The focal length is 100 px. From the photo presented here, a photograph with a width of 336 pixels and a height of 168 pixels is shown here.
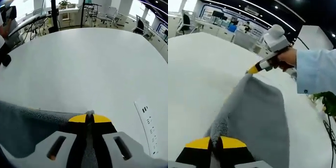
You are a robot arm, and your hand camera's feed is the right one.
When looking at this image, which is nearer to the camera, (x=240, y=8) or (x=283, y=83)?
(x=283, y=83)

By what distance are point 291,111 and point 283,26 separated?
254.00 inches

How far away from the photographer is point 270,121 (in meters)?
0.266

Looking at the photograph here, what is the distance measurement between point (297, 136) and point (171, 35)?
3.641 meters

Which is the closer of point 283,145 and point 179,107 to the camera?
point 179,107

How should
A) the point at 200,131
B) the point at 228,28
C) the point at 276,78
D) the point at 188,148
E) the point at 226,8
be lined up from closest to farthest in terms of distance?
the point at 188,148
the point at 200,131
the point at 276,78
the point at 228,28
the point at 226,8

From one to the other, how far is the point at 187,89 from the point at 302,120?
0.465m

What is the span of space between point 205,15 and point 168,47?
22.964ft

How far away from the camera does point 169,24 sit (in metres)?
2.147

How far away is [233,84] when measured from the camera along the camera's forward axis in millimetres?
334

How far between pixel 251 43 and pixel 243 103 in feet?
8.600

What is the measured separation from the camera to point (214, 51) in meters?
0.514

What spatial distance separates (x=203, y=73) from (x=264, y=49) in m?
2.800

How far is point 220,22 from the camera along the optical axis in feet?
16.289

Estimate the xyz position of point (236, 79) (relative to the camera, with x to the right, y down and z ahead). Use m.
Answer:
(-0.056, -0.016, 0.370)

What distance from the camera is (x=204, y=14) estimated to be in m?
5.269

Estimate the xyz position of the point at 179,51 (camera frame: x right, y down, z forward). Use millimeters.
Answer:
(-280, -141, 330)

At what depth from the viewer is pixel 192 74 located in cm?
25.5

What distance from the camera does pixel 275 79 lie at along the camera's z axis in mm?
657

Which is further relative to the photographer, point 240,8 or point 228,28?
point 240,8

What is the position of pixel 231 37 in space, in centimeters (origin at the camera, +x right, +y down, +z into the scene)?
(-47.6, -122.1, 253.6)

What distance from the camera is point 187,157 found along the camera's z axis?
0.053m

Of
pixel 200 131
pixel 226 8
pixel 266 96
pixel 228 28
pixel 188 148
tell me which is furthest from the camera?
pixel 226 8
